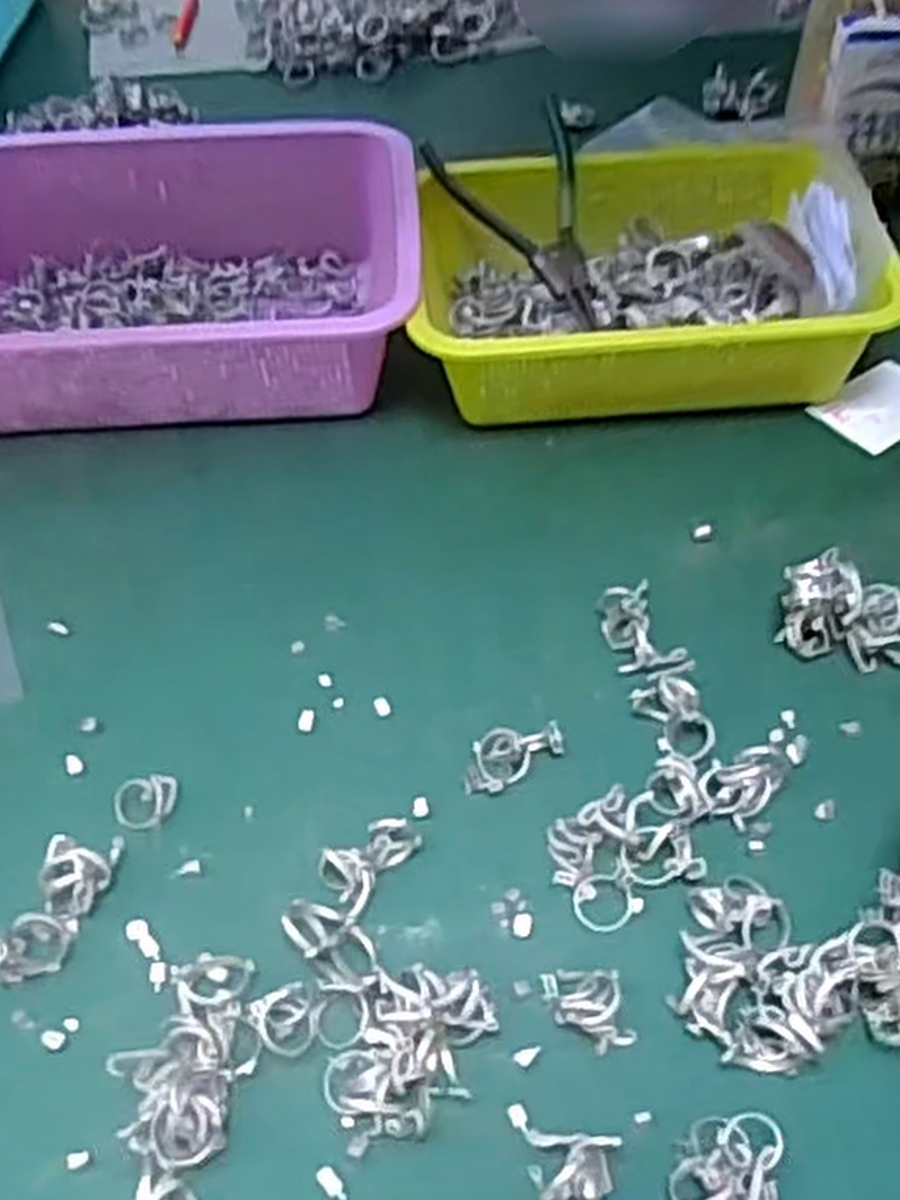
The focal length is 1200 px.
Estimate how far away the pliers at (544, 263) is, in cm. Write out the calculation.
Edge pixels: (421, 143), (596, 327)
Actual span across the line of sight ≈ 14.9 cm
Span in pixels = sqrt((596 - 421)^2 + (327 - 143)^2) = 254 px
Distance = focal length * actual span / span in pixels = 1200 * 14.9 / 254 = 70.4 cm
